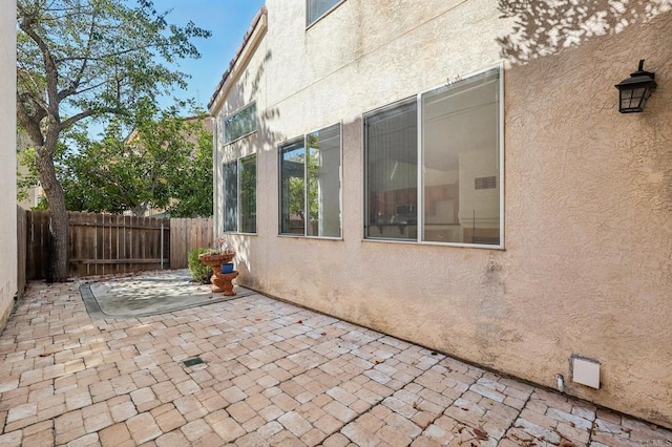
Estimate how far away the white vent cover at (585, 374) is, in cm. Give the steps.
Endpoints: (571, 356), (599, 388)
Real size ~ 35.5 cm
Size in the image = sqrt((599 - 571)**2 + (388 - 356)**2) = 43 px
Focal length ~ 310 px
Distance from the camera = focal length * real size / size in the image = 310 * 35.5 / 43 = 255.9 cm
